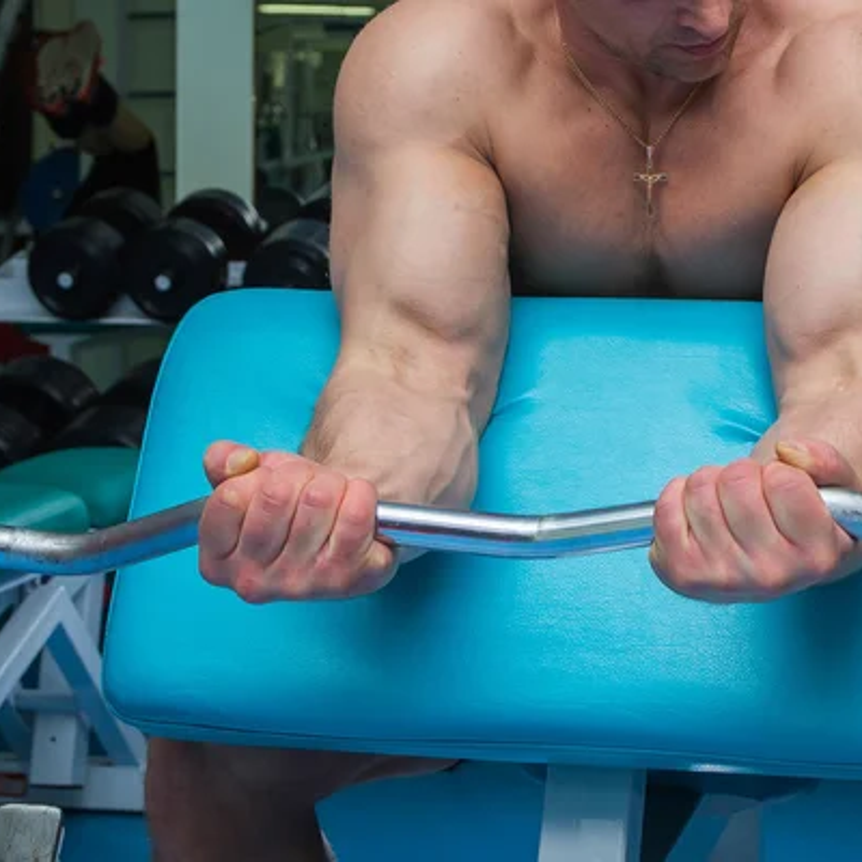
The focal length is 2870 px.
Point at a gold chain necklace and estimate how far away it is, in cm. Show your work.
Position in the image: (649, 145)
Opposite edges: (563, 39), (666, 179)
Apparent span = sqrt((666 - 563)**2 + (179 - 39)**2) = 174 px
True span ~ 12.0 cm
Distance = focal length * true span / apparent span = 2870 * 12.0 / 174 = 197.9 cm
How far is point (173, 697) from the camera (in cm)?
178.7
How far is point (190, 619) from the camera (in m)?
1.81
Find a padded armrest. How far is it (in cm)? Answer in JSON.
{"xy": [613, 610], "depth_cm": 177.6}
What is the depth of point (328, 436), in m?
1.80
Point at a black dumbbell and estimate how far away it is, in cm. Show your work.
Position in the image: (190, 253)
Opposite edges: (134, 302), (248, 201)
Apparent span = sqrt((248 - 134)**2 + (302 - 201)**2) = 152 px
True span ~ 22.0 cm
Distance = focal length * true span / apparent span = 2870 * 22.0 / 152 = 415.4 cm
